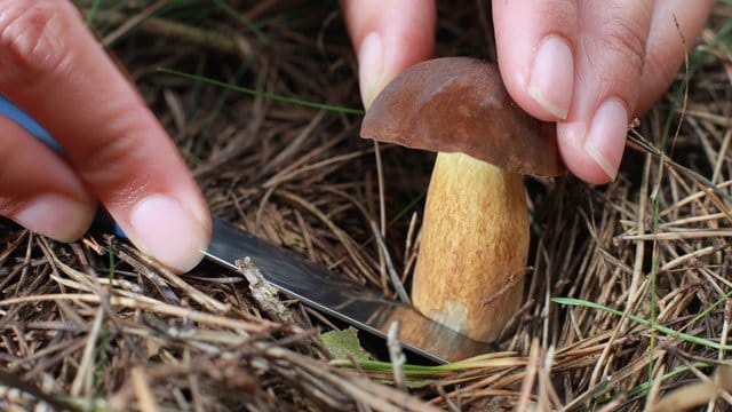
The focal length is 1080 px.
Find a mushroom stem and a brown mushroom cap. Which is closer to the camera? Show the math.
Mushroom stem: at (471, 246), depth: about 20.3 cm
Brown mushroom cap: at (462, 117), depth: about 17.9 cm
Comparison: 17.9 < 20.3
Closer: brown mushroom cap
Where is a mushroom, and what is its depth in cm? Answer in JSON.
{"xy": [467, 188], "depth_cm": 20.1}
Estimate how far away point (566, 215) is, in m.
0.230
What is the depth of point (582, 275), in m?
0.218
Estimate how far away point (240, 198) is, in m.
0.231
